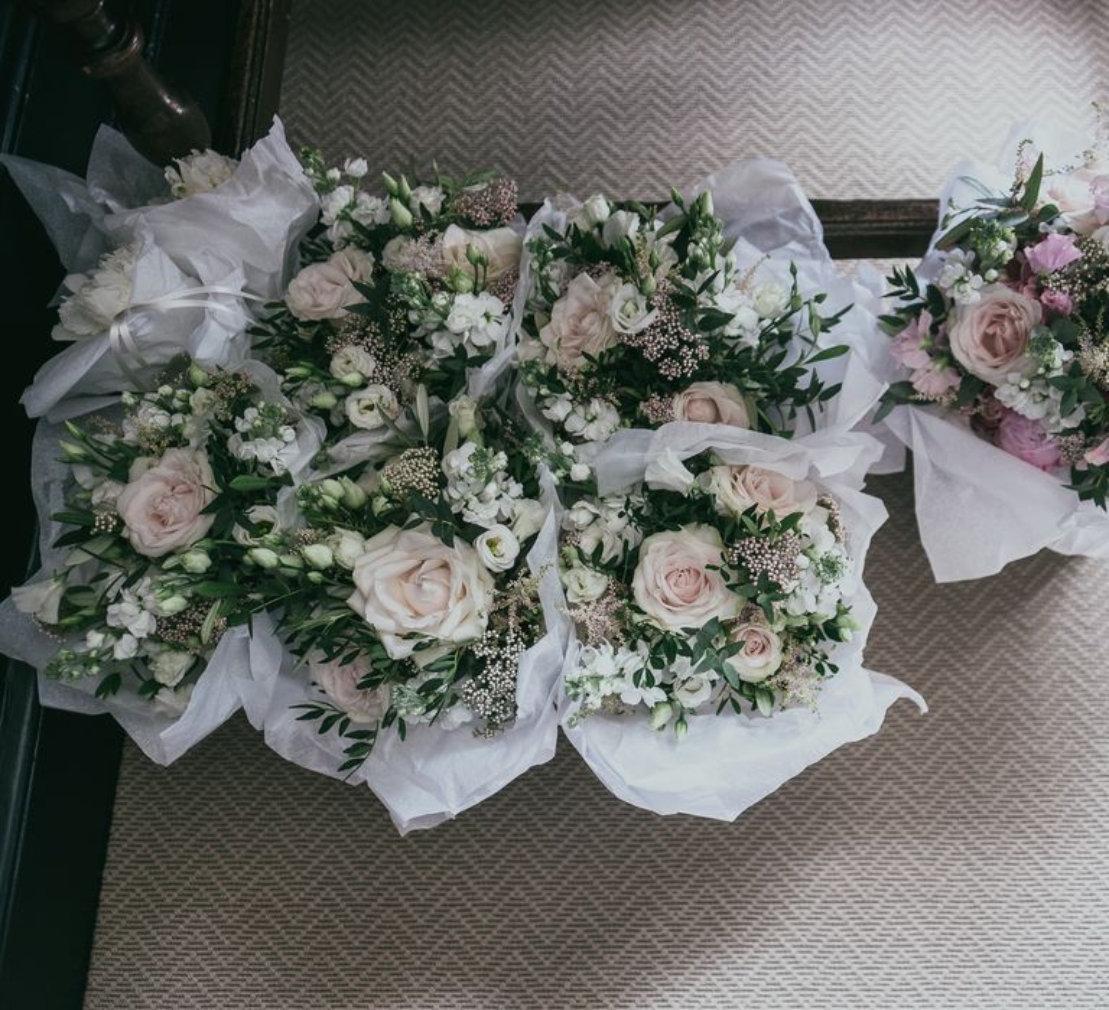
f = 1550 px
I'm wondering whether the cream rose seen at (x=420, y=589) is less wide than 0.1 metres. yes
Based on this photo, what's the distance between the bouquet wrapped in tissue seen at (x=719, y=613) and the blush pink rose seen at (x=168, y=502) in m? 0.359 metres
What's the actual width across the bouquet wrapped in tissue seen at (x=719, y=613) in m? 0.245 metres
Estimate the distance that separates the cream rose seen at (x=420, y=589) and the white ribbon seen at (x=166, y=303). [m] 0.272 metres
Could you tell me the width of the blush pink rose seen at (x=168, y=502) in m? 0.077 metres
